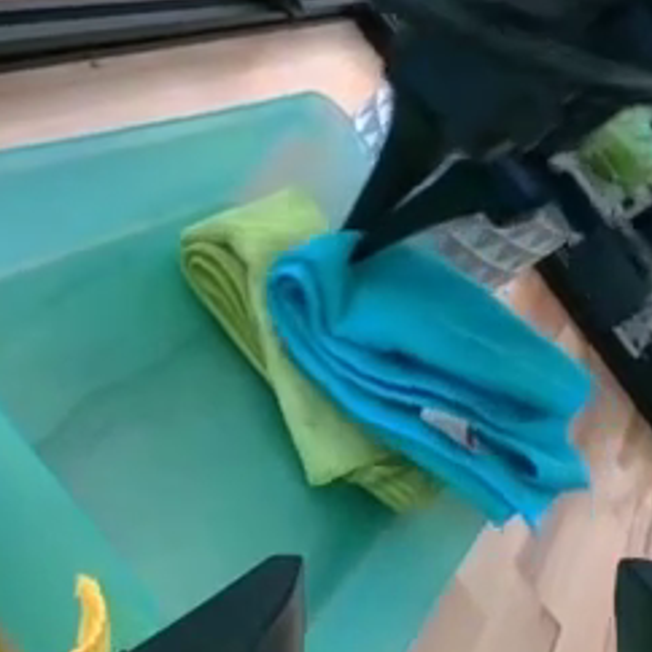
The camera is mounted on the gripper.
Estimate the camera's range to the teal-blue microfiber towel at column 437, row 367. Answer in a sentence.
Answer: In camera coordinates, the teal-blue microfiber towel at column 437, row 367 has a depth of 13.8 in.
